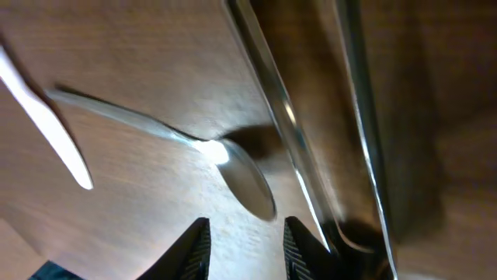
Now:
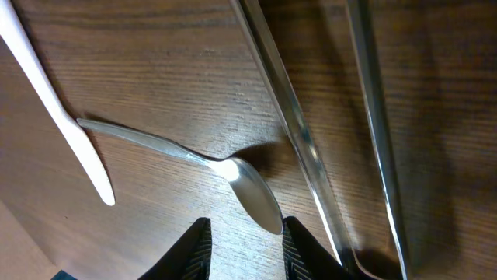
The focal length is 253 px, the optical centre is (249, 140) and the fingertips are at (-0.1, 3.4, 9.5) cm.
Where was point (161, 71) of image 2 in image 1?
[126, 33]
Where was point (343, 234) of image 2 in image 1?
[326, 205]
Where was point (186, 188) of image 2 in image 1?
[163, 166]
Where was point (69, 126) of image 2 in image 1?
[33, 101]
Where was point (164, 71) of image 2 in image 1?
[128, 34]
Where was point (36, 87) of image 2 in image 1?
out of view
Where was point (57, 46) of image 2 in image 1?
[8, 10]
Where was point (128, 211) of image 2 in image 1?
[107, 194]
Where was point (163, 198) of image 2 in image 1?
[141, 178]
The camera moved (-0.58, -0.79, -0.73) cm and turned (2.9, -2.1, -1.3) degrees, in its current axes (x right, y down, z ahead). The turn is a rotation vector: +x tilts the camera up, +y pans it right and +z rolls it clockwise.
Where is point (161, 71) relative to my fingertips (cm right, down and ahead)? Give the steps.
Match in image 1: (126, 33)
Lens distortion: small
Corrected for the turn = (126, 33) rotated by (-2.9, 2.1, 1.3) degrees = (142, 47)
Parallax in y = 47 - 71 = -24 px
Pixels from centre = 47 - 140 = -93 px
Depth = (focal length * move down - pixels from centre * move ahead) / parallax = (253 * (-0.79) - (-93) * (-0.73)) / (-24) = (-199.87 - 67.89) / (-24) = -267.76 / (-24) = 11.2 cm
Right of the camera = (x - centre x) * depth / focal length = (161 - 249) * 11.2 / 253 = -3.9 cm
Down from the camera = (y - centre y) * depth / focal length = (71 - 140) * 11.2 / 253 = -3.1 cm
From the fingertips = (right, down, depth) - fingertips = (-3.9, -3.1, 11.2) - (-0.1, 3.4, 9.5) = (-3.8, -6.5, 1.7) cm
If I closed now, would that point be between the fingertips? no
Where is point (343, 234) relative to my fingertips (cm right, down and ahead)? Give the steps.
Match in image 1: (326, 205)
Lens distortion: small, but the point shifts too little to triangulate reliably
Estimated depth ~ 10.7 cm
Right of the camera = (x - centre x) * depth / focal length = (343 - 249) * 10.7 / 253 = 4.0 cm
Down from the camera = (y - centre y) * depth / focal length = (234 - 140) * 10.7 / 253 = 4.0 cm
From the fingertips = (right, down, depth) - fingertips = (4.0, 4.0, 10.7) - (-0.1, 3.4, 9.5) = (4.1, 0.6, 1.2) cm
If I closed now, would that point be between the fingertips? maybe
